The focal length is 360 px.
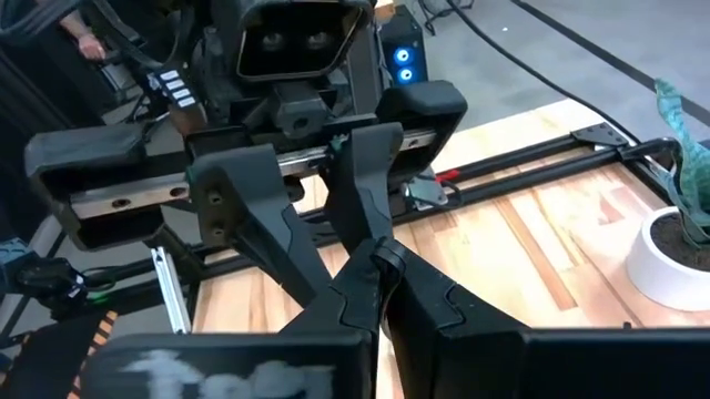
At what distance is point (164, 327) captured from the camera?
574 mm

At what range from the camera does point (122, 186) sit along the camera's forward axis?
0.13 meters

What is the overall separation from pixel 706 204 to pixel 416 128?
333 millimetres

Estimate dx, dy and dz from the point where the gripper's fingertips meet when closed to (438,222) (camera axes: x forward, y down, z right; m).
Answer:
(0.467, 0.021, 0.126)

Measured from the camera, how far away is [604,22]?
7.873 feet

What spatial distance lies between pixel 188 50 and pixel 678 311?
1.770 ft

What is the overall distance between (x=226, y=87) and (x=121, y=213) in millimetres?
63

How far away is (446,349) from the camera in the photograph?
58 mm

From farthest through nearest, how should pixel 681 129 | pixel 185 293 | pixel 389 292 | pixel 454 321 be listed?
1. pixel 185 293
2. pixel 681 129
3. pixel 389 292
4. pixel 454 321

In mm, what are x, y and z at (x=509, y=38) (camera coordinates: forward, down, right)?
(2600, -1158, 1138)

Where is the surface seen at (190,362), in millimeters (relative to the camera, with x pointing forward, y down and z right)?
(33, 15, -15)

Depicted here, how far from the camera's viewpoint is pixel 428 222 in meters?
0.58

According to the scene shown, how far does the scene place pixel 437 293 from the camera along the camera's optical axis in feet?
0.24

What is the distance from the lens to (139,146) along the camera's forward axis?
0.12 m

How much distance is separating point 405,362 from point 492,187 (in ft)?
1.77

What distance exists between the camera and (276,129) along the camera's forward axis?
14.6 centimetres

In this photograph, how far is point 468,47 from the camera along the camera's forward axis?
2.68m

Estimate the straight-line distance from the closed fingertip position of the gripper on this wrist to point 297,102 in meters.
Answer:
0.07

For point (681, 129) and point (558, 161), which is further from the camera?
point (558, 161)

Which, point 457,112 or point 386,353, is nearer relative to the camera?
point 457,112

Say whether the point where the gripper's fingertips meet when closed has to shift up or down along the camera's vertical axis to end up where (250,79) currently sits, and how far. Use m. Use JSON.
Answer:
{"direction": "up", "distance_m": 0.062}

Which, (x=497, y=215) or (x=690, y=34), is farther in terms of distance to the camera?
(x=690, y=34)

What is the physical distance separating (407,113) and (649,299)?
43.7 centimetres

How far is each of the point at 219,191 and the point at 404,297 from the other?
7.3 cm

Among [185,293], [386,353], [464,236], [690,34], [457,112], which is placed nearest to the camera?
[457,112]

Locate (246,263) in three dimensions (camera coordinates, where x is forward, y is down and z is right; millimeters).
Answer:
(608, 111, -179)

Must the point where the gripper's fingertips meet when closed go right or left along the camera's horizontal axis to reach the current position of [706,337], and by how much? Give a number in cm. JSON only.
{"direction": "right", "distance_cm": 2.4}
